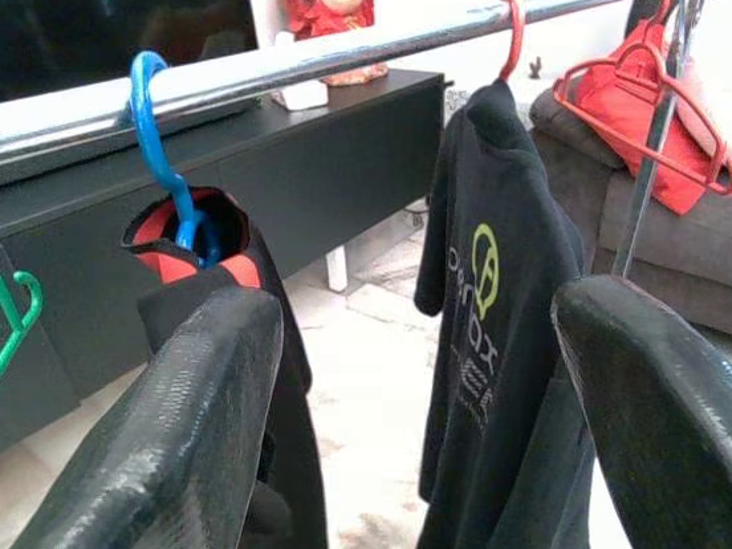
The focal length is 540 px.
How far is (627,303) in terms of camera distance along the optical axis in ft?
0.268

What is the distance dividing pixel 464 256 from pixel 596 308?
0.397 m

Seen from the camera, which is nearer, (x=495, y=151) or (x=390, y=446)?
(x=495, y=151)

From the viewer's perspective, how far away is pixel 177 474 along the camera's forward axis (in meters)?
0.057

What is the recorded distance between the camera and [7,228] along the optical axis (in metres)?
0.748

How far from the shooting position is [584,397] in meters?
0.091

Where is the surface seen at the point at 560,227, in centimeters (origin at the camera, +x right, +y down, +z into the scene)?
(12.3, -3.0, 33.5)

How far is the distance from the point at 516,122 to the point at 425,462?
1.542ft

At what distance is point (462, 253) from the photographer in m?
0.480

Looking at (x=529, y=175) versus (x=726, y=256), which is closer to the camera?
(x=529, y=175)

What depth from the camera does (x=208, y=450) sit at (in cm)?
6.2

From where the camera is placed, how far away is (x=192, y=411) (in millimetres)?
62

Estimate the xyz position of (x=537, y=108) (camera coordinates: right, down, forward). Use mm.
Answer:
(372, -360, 1148)

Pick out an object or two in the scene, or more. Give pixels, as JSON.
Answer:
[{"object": "blue hanger", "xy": [153, 135]}]

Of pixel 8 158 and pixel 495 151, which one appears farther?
pixel 495 151

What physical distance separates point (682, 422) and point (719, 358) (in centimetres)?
1.1

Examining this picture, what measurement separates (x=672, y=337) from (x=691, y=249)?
1138 millimetres

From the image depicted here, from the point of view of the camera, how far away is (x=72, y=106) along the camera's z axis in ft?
0.615
